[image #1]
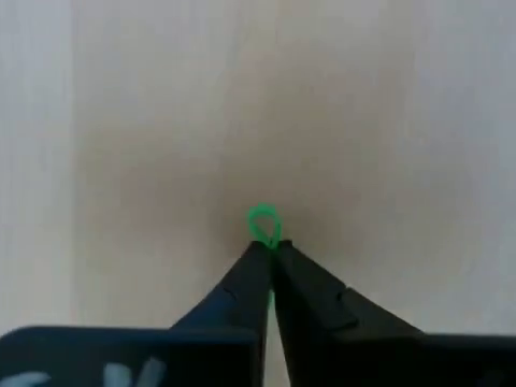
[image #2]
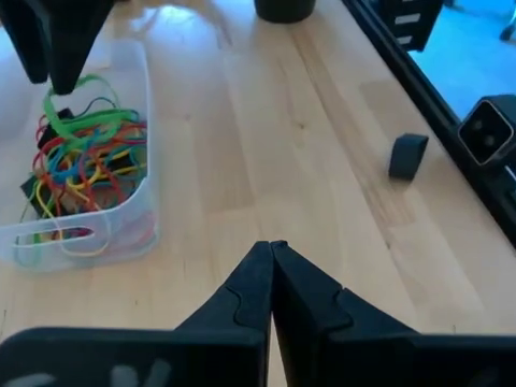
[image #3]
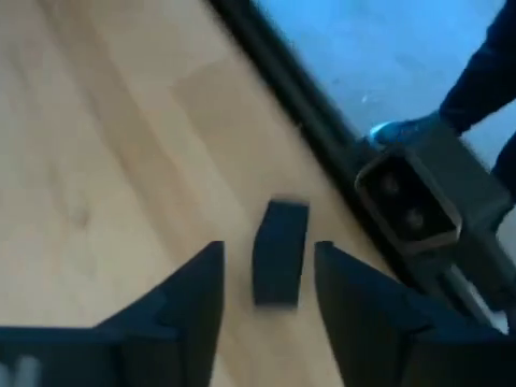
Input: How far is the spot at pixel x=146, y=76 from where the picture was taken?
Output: About 20 cm.
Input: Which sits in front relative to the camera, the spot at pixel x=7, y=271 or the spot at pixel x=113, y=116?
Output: The spot at pixel x=7, y=271.
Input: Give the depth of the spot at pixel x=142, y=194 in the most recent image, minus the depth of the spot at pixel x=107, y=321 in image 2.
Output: -7 cm.
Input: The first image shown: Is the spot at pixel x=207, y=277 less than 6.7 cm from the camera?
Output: No.
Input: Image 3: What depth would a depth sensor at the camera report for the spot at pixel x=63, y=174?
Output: About 17 cm.
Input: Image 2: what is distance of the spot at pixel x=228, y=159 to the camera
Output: About 34 cm.
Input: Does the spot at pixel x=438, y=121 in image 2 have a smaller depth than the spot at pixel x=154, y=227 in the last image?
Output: No.
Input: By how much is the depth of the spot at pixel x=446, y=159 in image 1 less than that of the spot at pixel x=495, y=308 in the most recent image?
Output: 5 cm.
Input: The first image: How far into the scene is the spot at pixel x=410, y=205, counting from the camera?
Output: About 10 cm.
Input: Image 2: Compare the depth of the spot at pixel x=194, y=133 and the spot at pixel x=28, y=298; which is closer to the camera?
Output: The spot at pixel x=28, y=298.
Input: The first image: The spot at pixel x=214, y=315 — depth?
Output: About 6 cm.
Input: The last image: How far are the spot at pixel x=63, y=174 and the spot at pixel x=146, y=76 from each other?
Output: About 7 cm.
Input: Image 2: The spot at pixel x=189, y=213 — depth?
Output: About 30 cm.
